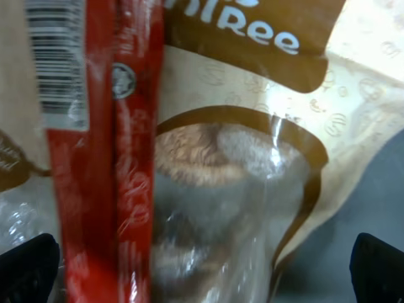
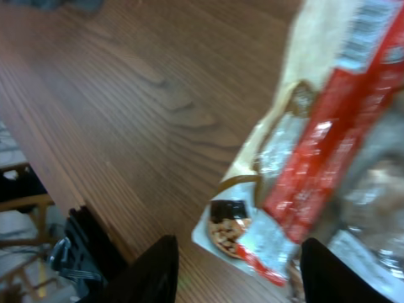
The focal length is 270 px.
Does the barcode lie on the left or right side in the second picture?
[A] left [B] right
[B]
